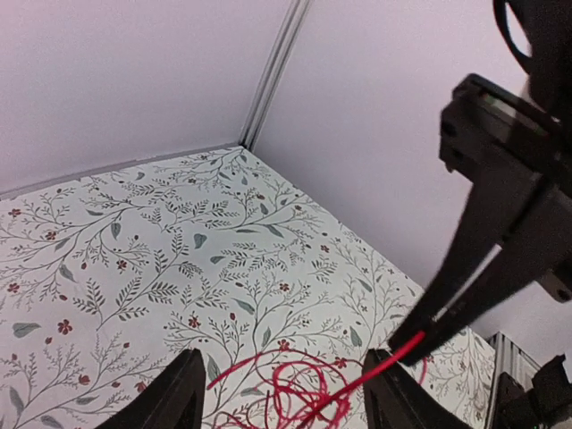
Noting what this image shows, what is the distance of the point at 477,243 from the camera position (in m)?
0.08

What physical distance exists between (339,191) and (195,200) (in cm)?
31.1

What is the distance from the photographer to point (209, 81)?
0.54 metres

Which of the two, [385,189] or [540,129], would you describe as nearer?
[540,129]

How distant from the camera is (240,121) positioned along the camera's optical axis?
69.7 cm

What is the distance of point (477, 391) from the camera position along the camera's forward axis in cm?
35.6

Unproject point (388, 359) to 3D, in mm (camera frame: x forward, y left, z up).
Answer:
(80, -31, -45)

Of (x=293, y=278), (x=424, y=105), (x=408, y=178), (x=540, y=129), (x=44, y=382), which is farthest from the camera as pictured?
(x=408, y=178)

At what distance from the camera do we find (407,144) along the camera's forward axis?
532mm

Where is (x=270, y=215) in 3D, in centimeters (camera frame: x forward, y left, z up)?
(51.9, 2.2, -0.9)

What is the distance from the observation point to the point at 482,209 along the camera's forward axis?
8.3 centimetres

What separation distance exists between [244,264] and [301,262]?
9.3cm

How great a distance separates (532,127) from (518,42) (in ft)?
1.58

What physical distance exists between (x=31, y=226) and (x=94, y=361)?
0.20 m

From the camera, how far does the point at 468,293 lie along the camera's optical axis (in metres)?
0.08

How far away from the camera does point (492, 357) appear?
0.43 meters

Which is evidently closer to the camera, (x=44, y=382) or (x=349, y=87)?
(x=44, y=382)

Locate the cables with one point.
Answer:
(295,393)
